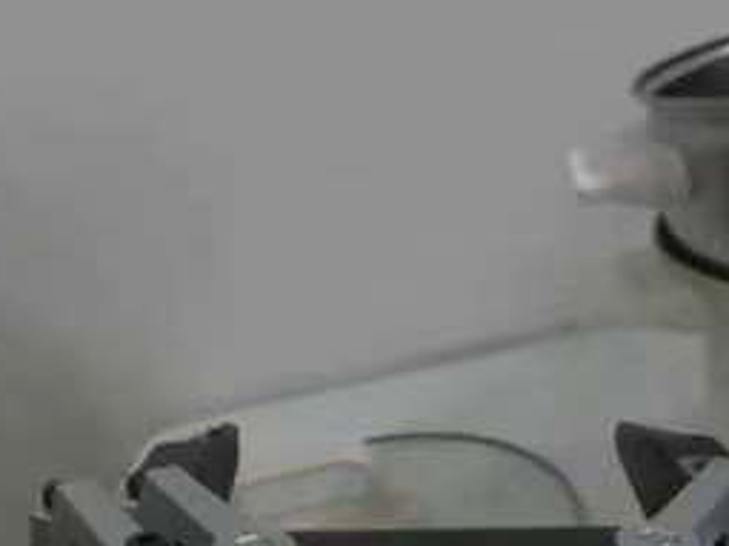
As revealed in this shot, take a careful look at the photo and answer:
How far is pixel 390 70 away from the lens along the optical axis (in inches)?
27.92

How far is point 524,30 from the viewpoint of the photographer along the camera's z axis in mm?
692

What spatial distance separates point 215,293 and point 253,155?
0.118m

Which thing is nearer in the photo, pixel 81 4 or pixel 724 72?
pixel 724 72

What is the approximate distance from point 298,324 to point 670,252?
410 millimetres

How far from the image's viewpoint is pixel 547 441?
59.2 centimetres

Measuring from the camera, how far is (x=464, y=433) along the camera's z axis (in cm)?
63.4

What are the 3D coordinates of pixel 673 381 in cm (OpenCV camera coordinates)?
(20.4, 7.1, 62.1)

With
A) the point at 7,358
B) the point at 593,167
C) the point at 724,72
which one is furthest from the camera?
the point at 7,358

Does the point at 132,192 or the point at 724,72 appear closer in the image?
the point at 724,72

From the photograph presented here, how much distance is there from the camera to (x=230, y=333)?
0.781 m

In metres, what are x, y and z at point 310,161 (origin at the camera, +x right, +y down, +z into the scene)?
(-0.042, -0.088, 0.736)

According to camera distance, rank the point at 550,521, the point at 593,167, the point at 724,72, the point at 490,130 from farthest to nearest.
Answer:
the point at 490,130 > the point at 550,521 > the point at 724,72 > the point at 593,167

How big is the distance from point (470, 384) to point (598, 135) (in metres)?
0.212

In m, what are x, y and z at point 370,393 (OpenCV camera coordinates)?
(0.005, 0.092, 0.739)

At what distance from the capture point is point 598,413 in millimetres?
611

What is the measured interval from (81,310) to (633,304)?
0.512 metres

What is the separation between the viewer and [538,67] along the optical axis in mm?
699

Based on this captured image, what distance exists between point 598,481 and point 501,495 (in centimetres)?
5.6

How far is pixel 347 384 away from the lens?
2.581 ft

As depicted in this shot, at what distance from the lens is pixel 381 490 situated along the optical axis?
1.704 feet

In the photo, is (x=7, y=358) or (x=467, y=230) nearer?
(x=467, y=230)

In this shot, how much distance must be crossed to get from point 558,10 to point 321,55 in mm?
181
